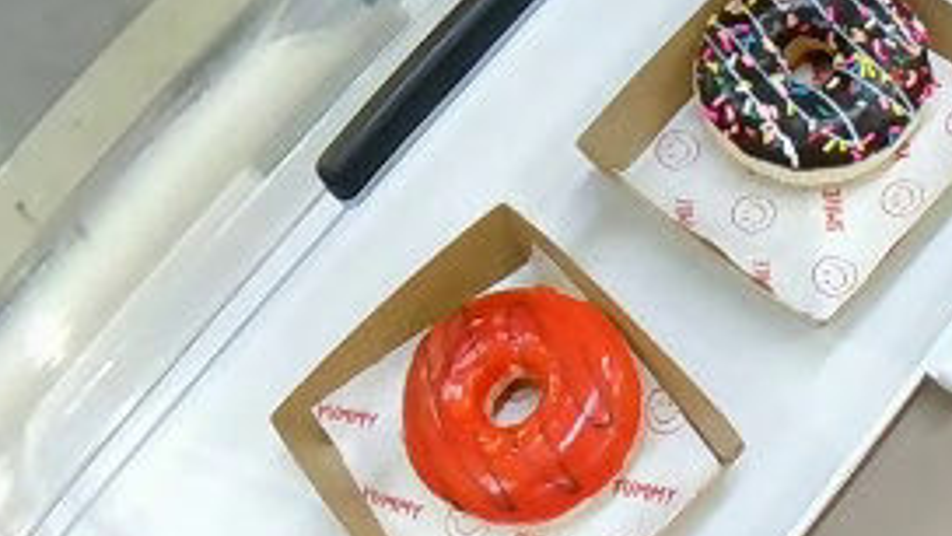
Side to side, the width of the red-glazed donut is about 8.9 cm.
From the viewpoint of this photo, the red-glazed donut is 46.6 cm away.
